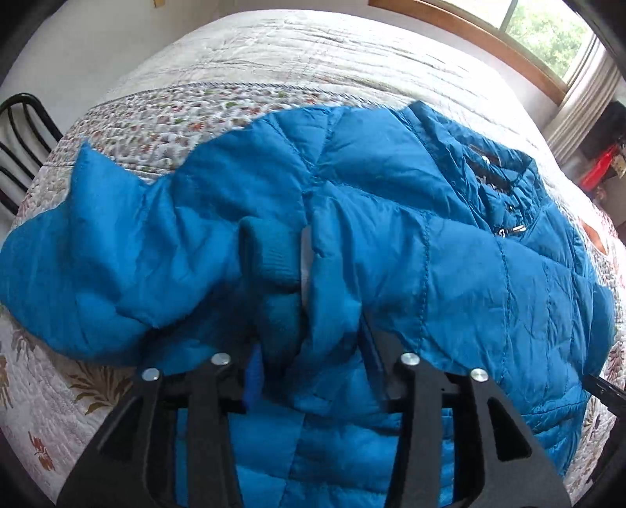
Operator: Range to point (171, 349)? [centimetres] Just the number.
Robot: 10.4
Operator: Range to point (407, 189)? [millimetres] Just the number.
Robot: 156
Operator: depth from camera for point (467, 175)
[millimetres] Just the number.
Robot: 168
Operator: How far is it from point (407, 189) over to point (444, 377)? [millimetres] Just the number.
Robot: 127
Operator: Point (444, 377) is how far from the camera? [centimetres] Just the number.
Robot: 6.7
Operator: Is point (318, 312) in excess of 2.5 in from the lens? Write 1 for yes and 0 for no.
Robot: 1
